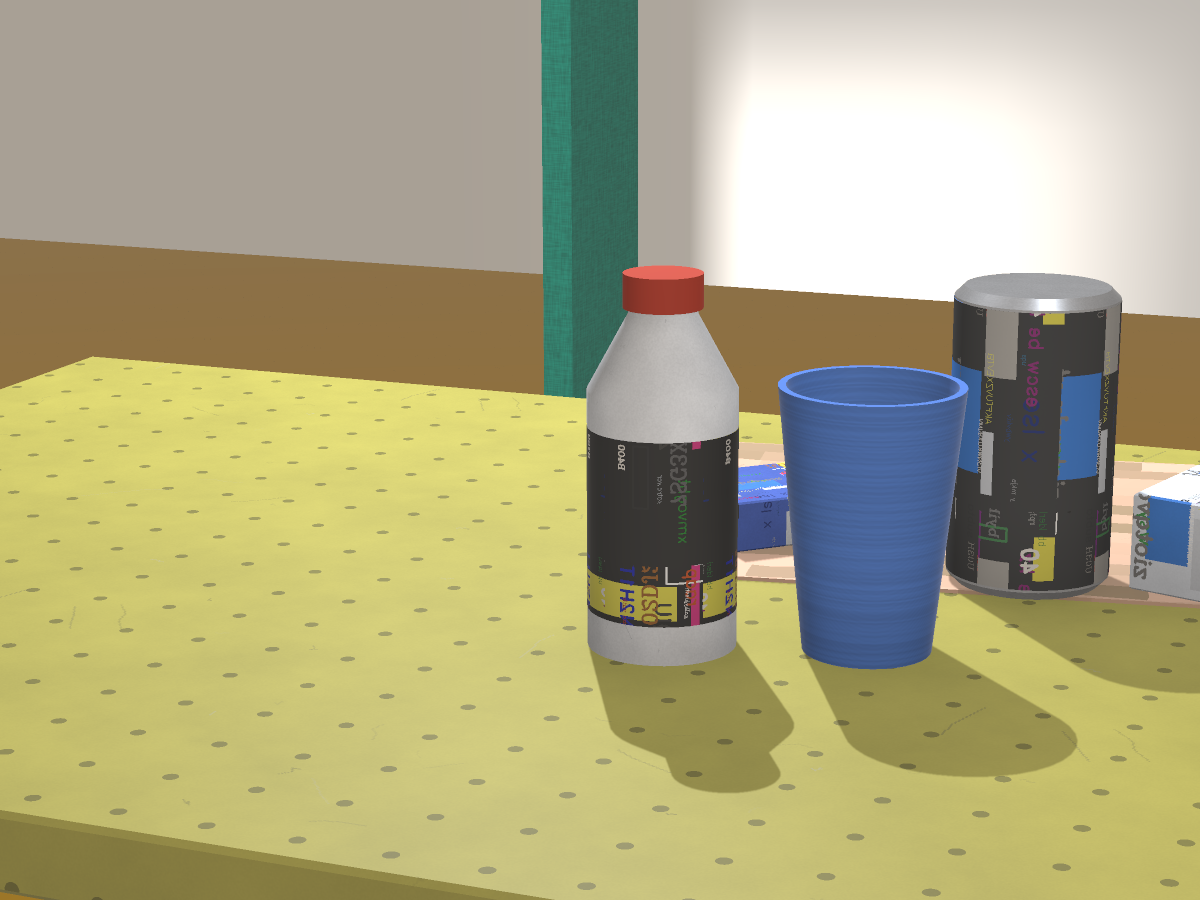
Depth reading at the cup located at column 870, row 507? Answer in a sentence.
The distance from the camera to the cup located at column 870, row 507 comes out to 0.903 m.
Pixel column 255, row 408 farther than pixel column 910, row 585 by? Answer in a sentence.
Subtracting the depth of pixel column 910, row 585 from that of pixel column 255, row 408 gives 0.421 m.
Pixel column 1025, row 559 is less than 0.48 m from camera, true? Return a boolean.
false
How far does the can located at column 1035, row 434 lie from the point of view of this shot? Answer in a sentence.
In this image, the depth of the can located at column 1035, row 434 is roughly 0.981 m.
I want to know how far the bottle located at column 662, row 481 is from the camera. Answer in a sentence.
From where the picture was taken, the bottle located at column 662, row 481 is about 0.912 m away.
